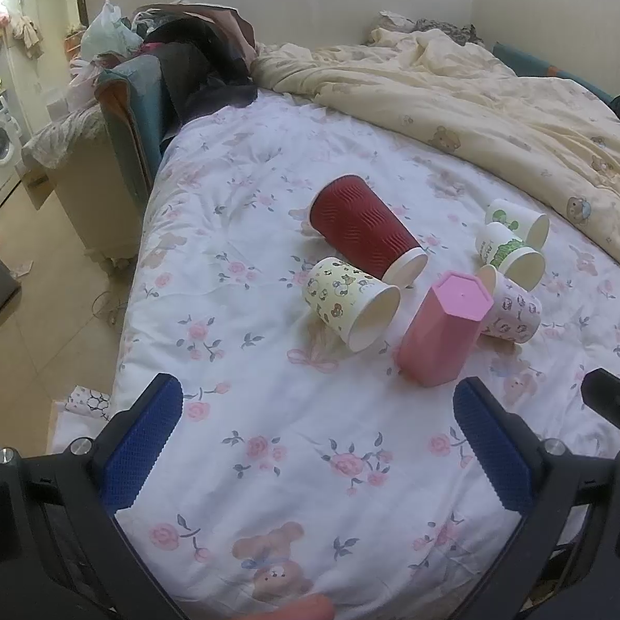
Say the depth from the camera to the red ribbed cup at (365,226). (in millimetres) 329
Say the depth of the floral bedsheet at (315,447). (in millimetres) 228
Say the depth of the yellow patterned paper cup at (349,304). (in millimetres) 260
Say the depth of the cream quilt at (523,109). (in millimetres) 653
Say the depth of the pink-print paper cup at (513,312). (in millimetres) 264
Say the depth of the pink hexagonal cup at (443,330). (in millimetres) 226
